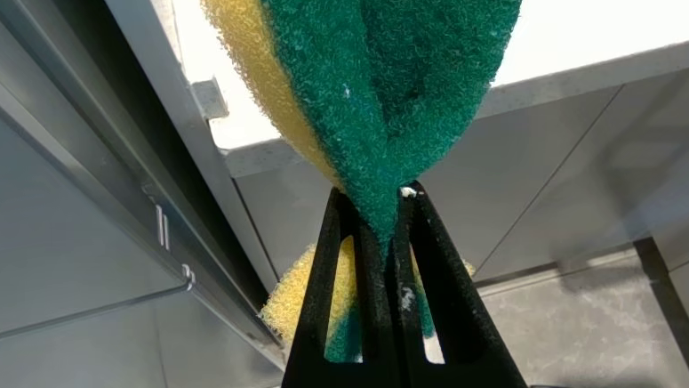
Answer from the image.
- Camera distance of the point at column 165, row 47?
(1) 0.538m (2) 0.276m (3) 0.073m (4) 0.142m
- 2
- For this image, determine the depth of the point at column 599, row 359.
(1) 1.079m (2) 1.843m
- 1
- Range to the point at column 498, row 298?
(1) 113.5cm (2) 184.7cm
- 1
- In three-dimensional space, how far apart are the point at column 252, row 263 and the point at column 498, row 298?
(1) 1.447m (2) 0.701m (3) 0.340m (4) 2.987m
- 2
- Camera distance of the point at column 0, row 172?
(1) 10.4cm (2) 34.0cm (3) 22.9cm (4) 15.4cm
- 3
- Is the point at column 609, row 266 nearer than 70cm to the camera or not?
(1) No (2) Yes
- 1
